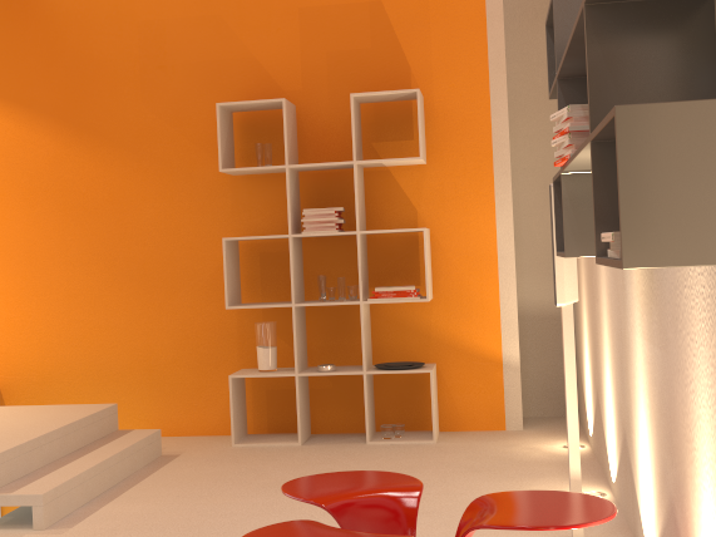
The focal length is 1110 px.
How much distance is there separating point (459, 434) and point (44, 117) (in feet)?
10.7

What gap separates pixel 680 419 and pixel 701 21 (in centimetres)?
114

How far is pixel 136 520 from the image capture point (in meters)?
4.73

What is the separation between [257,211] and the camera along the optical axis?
6.81 metres

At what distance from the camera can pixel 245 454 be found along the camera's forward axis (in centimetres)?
618

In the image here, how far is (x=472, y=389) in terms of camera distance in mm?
6673

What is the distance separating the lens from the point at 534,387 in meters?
7.12

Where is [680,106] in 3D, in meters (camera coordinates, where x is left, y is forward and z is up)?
(-0.51, 1.79, 0.26)

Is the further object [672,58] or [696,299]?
[696,299]

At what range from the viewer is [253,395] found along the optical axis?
6835 millimetres

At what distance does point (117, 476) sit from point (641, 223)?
421 centimetres

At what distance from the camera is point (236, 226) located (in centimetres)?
683

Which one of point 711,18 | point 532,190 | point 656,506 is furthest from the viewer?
point 532,190

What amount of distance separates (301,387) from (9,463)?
2.04 m

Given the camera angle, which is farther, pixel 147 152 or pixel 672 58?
pixel 147 152

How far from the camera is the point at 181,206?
6.87 meters

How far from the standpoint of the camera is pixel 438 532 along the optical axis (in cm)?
435

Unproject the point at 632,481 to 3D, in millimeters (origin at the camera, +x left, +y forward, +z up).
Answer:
(-1000, 4131, -775)

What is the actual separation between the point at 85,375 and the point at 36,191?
1.21m

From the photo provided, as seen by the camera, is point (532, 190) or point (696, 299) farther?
point (532, 190)

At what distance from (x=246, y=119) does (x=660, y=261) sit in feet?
17.1

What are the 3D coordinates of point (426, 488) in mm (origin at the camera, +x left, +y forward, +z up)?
(-314, 5143, -1009)

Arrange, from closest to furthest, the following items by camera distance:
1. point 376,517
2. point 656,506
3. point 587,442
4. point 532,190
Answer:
point 376,517 → point 656,506 → point 587,442 → point 532,190
